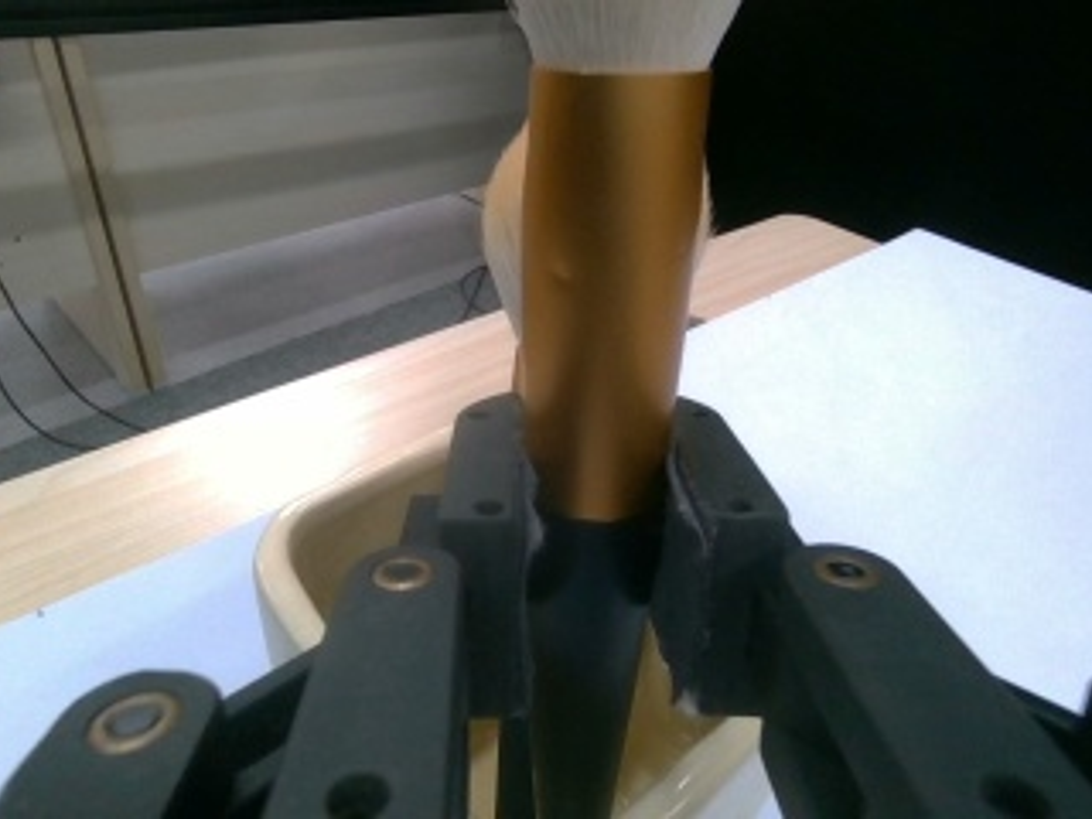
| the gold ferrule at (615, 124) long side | 5.0 cm |
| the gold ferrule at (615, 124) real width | 1.8 cm |
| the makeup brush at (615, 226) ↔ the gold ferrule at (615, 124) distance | 1.0 cm |
